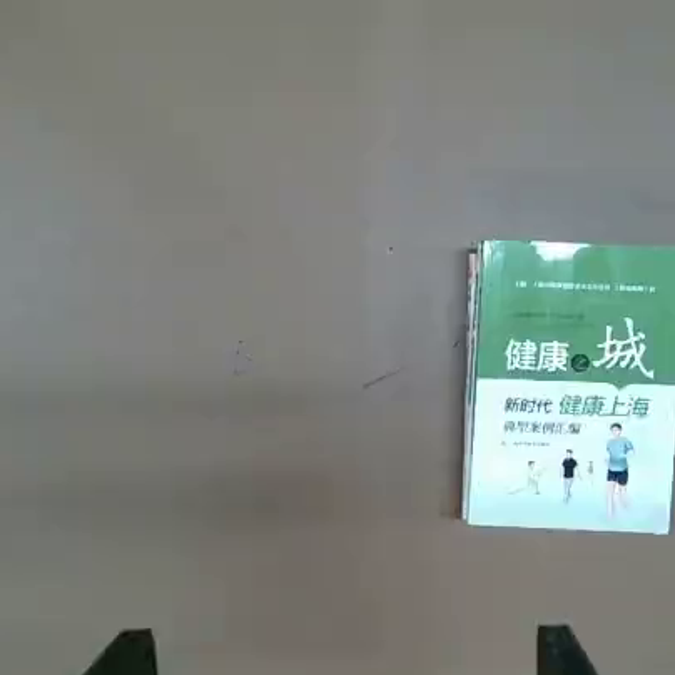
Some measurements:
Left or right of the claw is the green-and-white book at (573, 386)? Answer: Right
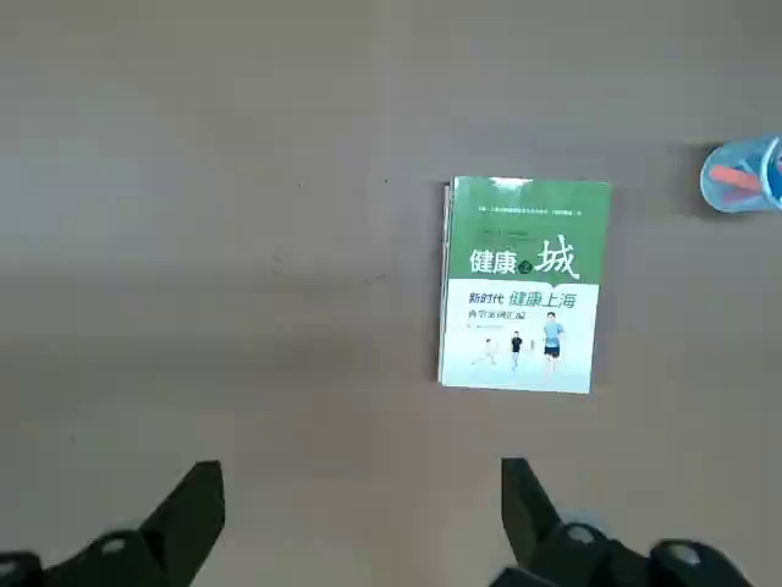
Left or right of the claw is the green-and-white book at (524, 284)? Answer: Right
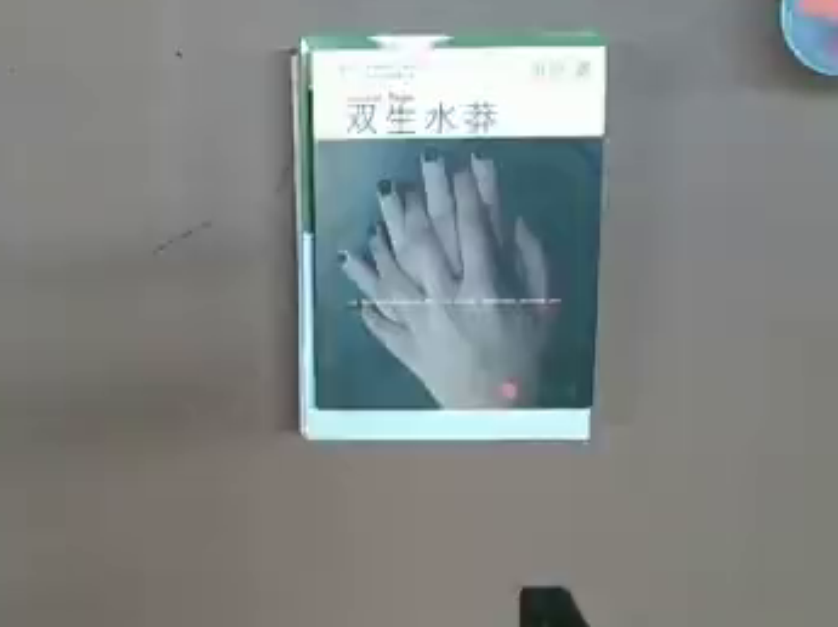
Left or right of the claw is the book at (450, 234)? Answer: Right
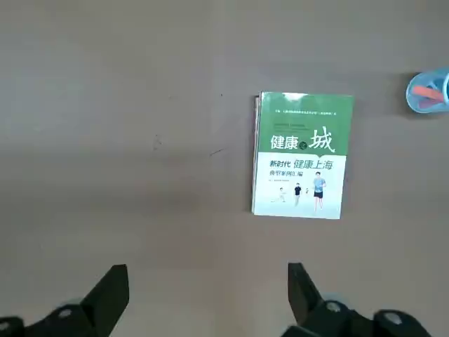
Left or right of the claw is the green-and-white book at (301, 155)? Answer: Right
